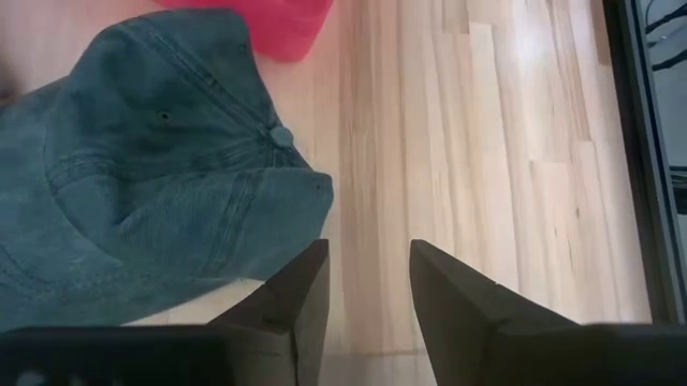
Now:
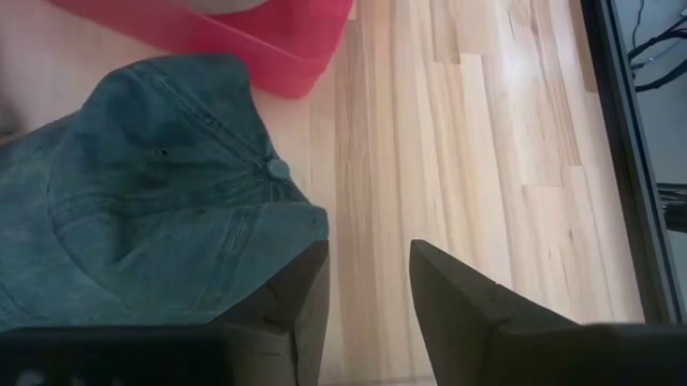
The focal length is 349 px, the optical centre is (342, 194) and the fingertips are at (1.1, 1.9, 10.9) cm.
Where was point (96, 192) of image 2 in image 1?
[94, 154]
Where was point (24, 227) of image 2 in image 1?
[22, 190]
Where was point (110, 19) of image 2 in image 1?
out of view
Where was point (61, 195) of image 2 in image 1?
[58, 156]
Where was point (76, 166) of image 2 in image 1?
[72, 127]
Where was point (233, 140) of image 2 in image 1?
[235, 105]
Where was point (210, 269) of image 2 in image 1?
[213, 234]
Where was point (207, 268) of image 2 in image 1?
[210, 233]
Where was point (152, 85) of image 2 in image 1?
[149, 41]
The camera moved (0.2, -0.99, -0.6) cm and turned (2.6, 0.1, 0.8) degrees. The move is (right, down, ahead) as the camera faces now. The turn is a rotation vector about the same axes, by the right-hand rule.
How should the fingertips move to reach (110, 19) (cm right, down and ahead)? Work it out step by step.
In image 1: out of view, so can't triangulate
Depth ≈ 23.4 cm
Right of the camera ≈ -15.9 cm
Down from the camera ≈ -11.9 cm
From the fingertips = (right, down, depth) - fingertips = (-15.9, -11.9, 23.4) - (1.1, 1.9, 10.9) = (-17.0, -13.8, 12.5) cm
Between the fingers? no
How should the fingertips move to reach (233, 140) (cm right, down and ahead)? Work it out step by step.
In image 1: (235, 105)
Lens distortion: small
Without the rotation = (235, 105) rotated by (-2.6, -0.1, -0.8) degrees = (234, 123)
Parallax in y = 123 - 140 = -17 px
Pixels from centre = 123 - 194 = -71 px
Depth = (focal length * move down - pixels from centre * move ahead) / parallax = (349 * (-0.99) - (-71) * (-0.6)) / (-17) = (-345.51 - 42.6) / (-17) = -388.11 / (-17) = 22.8 cm
Right of the camera = (x - centre x) * depth / focal length = (233 - 342) * 22.8 / 349 = -7.1 cm
Down from the camera = (y - centre y) * depth / focal length = (140 - 194) * 22.8 / 349 = -3.5 cm
From the fingertips = (right, down, depth) - fingertips = (-7.1, -3.5, 22.8) - (1.1, 1.9, 10.9) = (-8.2, -5.4, 11.9) cm
Between the fingers? no
